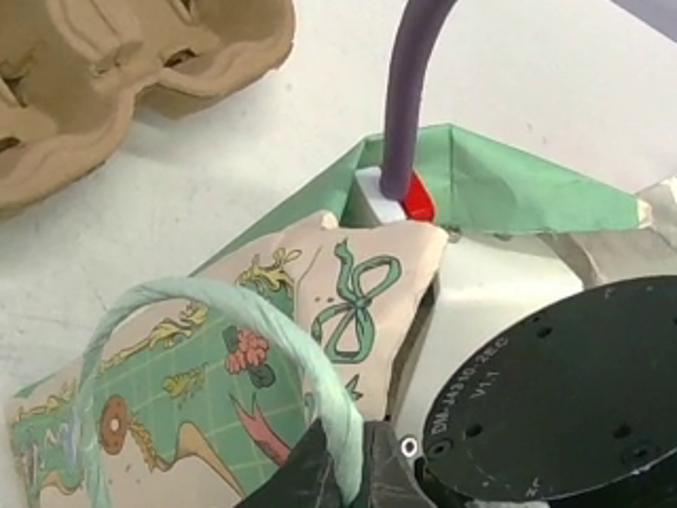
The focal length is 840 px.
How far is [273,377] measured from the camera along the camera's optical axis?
0.171 metres

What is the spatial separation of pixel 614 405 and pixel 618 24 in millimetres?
697

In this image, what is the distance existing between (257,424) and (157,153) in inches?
11.40

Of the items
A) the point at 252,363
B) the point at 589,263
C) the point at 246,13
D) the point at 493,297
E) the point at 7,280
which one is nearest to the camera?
the point at 252,363

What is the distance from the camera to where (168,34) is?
43.1 centimetres

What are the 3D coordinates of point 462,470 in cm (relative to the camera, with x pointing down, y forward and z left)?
(3.6, 13.4, -2.0)

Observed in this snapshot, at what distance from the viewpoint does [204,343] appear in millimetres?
190

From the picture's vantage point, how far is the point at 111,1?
1.215 ft

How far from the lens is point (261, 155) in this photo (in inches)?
18.78

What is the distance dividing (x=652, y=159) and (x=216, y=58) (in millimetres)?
461

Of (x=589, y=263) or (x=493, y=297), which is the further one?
(x=589, y=263)

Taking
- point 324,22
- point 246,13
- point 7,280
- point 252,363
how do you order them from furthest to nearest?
point 324,22, point 246,13, point 7,280, point 252,363

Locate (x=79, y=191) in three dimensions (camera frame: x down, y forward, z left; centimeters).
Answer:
(-2.9, 40.9, 12.3)

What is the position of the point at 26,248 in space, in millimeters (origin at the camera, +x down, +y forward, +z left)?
(-2, 386, 141)

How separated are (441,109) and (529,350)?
17.41 inches

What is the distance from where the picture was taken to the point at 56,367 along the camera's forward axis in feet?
1.234

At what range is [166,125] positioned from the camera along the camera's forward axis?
44.7 cm

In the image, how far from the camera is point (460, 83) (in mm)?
597

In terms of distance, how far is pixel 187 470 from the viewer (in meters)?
0.190

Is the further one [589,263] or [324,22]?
[324,22]

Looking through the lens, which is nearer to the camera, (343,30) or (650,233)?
(650,233)

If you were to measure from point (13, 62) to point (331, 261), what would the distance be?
0.252 meters

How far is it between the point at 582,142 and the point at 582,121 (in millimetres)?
20
